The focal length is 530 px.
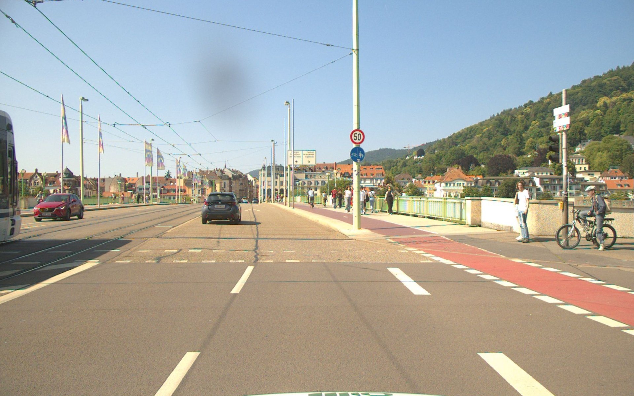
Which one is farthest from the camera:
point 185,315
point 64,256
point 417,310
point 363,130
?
point 363,130

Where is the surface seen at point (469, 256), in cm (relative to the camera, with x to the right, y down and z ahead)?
(357, 143, 1291)

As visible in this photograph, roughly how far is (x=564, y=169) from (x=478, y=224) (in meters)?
6.07

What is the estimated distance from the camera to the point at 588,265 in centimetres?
1194

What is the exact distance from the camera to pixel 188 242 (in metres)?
15.5

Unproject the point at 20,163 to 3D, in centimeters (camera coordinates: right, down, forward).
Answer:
(-903, -90, 1600)

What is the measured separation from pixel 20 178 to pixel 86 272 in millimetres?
7915

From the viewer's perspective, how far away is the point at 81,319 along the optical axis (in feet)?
20.4

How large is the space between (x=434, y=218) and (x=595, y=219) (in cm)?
1002

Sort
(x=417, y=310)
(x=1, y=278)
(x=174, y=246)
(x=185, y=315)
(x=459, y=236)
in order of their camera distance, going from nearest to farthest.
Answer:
(x=185, y=315) → (x=417, y=310) → (x=1, y=278) → (x=174, y=246) → (x=459, y=236)

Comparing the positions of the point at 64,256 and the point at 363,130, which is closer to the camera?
the point at 64,256

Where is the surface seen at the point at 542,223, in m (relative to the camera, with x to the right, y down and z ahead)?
(7.47, 0.92, 18.10)

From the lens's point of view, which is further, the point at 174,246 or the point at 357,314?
the point at 174,246

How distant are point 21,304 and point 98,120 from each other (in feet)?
189

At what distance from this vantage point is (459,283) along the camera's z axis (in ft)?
30.4

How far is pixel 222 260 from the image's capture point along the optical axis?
11.7 meters

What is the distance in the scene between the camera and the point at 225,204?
24.2m

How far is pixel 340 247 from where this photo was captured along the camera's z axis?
14.8 metres

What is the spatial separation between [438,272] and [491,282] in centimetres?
124

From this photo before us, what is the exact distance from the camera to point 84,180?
2121 inches

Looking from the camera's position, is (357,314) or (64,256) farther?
(64,256)

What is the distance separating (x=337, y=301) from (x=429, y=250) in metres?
7.11

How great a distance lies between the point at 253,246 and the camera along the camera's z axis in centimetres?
1456
